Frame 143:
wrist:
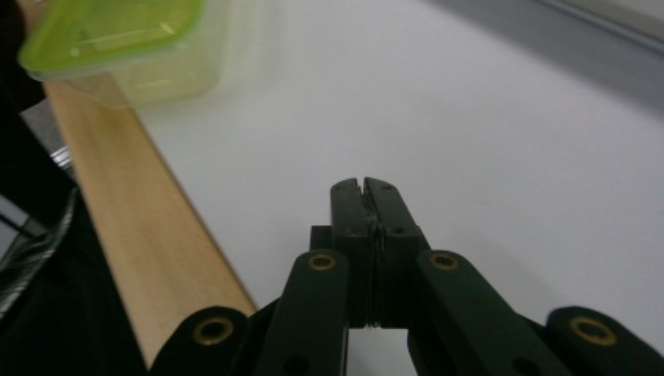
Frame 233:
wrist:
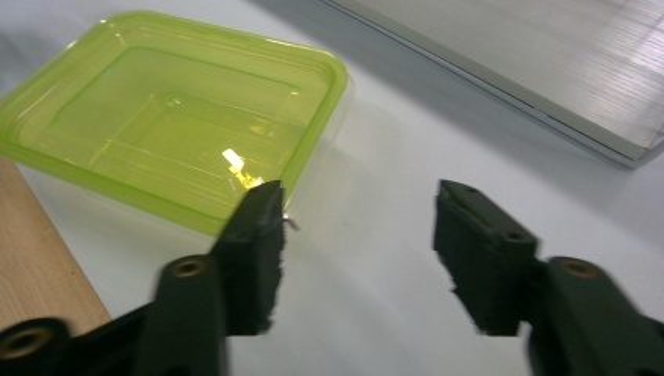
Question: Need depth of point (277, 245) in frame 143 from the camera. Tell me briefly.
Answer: Close to 6.6 in.

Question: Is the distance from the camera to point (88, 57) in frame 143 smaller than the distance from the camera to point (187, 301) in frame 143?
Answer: nope

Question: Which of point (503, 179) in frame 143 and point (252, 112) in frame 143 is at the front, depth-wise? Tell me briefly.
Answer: Looks like point (503, 179) in frame 143.

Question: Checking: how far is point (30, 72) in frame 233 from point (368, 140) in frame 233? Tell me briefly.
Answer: Close to 9.9 in.

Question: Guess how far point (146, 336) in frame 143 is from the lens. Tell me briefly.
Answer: About 6.2 in.

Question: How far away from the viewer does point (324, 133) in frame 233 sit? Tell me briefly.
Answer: Point (324, 133) in frame 233 sits about 8.4 in away.

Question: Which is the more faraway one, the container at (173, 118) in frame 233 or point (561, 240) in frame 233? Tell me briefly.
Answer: The container at (173, 118) in frame 233.

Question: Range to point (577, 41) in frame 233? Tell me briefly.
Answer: Depth: 9.2 in.

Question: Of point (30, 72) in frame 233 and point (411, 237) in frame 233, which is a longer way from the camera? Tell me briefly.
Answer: Point (30, 72) in frame 233 is further.

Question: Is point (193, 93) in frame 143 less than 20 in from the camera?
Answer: yep

